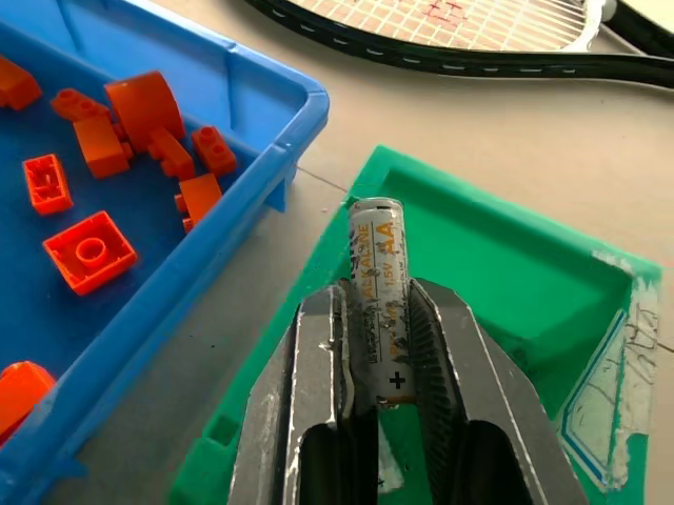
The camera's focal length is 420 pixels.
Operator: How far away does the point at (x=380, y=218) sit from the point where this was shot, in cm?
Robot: 10 cm
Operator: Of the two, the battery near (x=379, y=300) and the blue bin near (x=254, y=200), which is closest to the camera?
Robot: The battery
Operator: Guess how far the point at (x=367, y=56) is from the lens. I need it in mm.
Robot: 309 mm
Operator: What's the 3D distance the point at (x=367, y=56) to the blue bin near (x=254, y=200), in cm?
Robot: 19 cm
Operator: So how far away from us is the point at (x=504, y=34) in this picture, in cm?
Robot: 34 cm
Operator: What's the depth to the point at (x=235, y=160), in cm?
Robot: 23 cm
